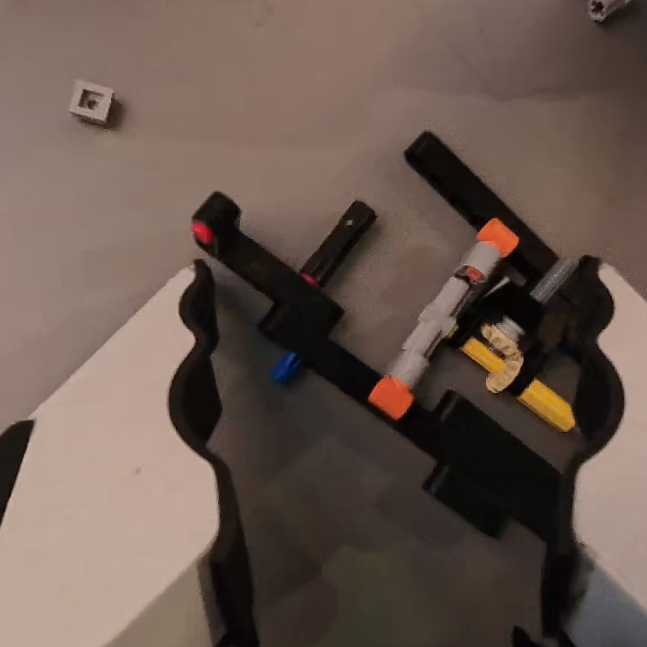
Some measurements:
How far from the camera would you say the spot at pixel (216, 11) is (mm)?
169
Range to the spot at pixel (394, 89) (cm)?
17.4
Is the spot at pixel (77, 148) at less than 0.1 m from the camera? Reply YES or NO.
NO
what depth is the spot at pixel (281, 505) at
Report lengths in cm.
15.7
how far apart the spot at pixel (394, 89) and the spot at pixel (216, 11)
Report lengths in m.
0.050
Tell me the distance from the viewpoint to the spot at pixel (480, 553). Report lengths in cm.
16.2
